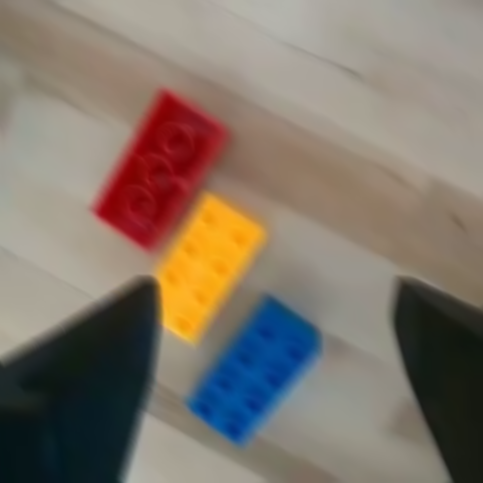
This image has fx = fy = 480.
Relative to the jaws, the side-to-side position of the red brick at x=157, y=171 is forty-six millimetres to the left.
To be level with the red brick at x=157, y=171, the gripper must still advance one hundred nineteen millimetres.
